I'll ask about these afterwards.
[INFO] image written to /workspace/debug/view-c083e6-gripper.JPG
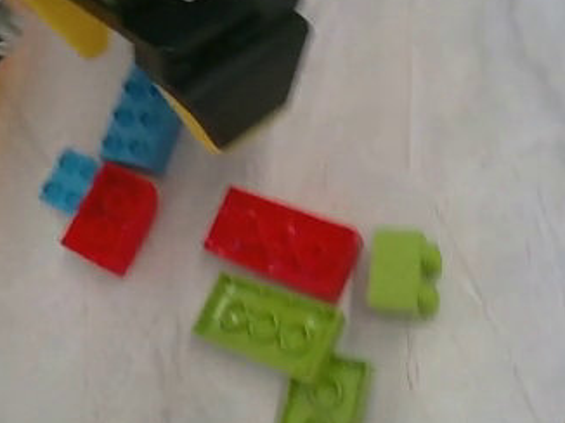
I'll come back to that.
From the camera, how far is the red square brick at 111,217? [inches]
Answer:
I'd estimate 13.2 inches.
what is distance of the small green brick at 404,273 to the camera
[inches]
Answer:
Roughly 10.3 inches.
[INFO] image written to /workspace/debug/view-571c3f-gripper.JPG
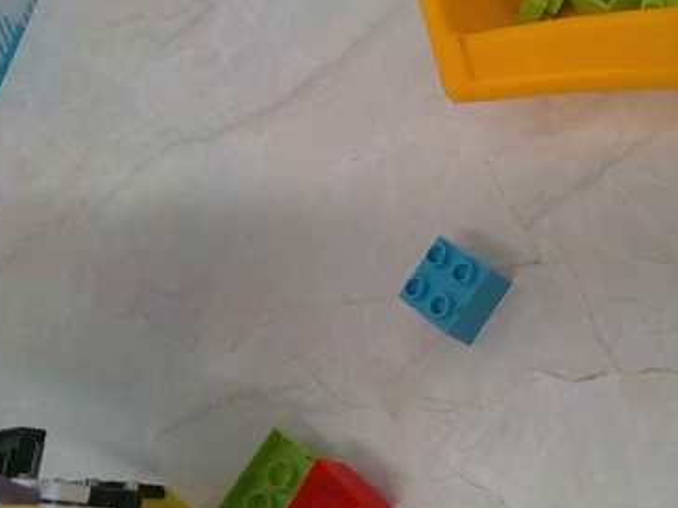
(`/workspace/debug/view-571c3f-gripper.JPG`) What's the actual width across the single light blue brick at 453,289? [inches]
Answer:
The single light blue brick at 453,289: about 1.4 inches.
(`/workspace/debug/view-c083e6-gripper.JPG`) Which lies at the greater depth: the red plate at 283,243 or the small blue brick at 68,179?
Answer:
The small blue brick is the more distant one.
